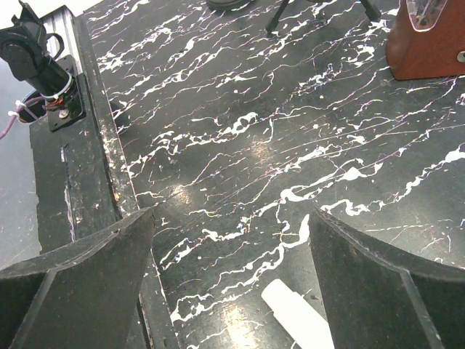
The distance from the fingertips to the brown metronome is thirty-two centimetres.
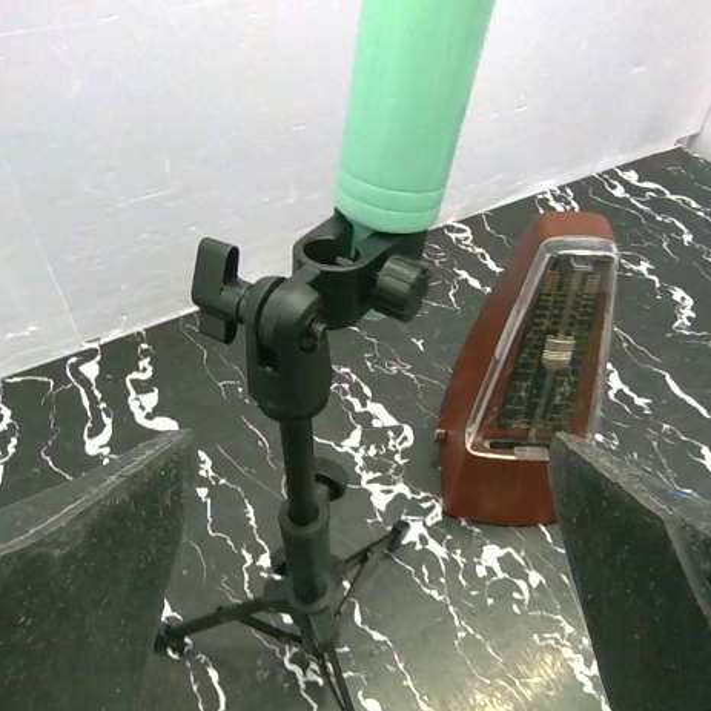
The distance from the fingertips to the teal-green microphone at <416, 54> is ten centimetres.
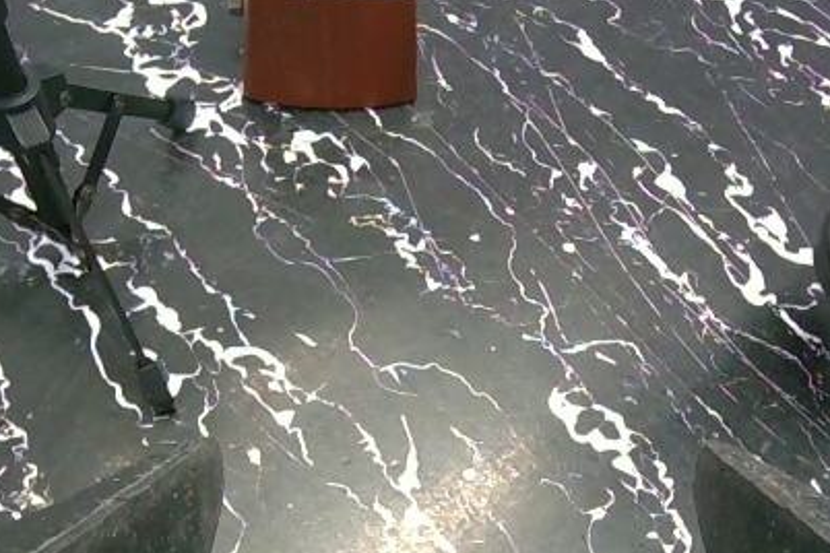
The distance from the fingertips to the small black tripod stand at <9, 102> is twenty-three centimetres.
